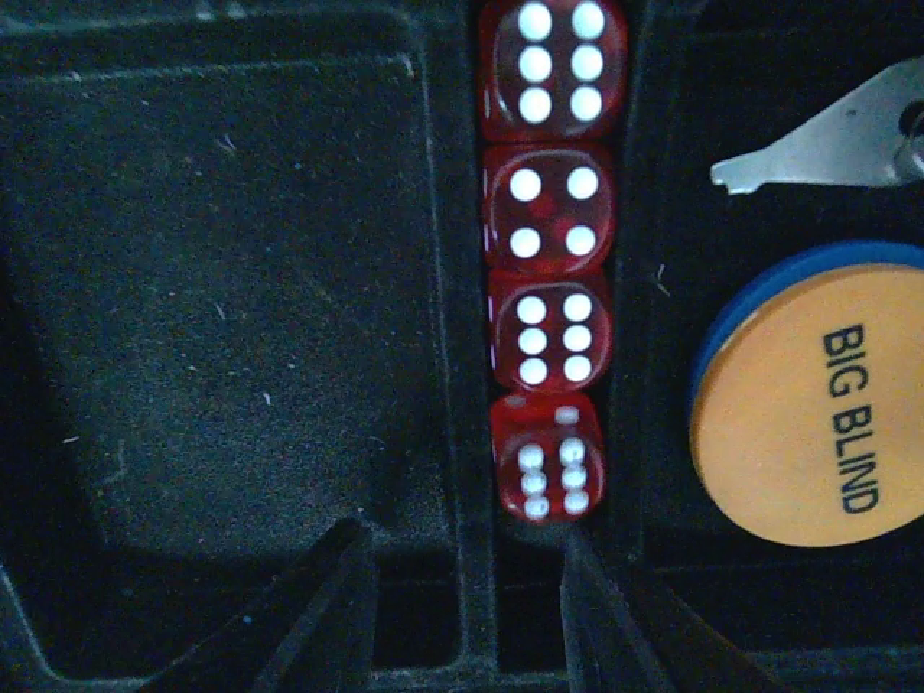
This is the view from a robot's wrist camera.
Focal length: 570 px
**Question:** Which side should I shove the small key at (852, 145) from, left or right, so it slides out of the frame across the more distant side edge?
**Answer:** right

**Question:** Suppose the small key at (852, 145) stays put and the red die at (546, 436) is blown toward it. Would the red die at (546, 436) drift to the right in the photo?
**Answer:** yes

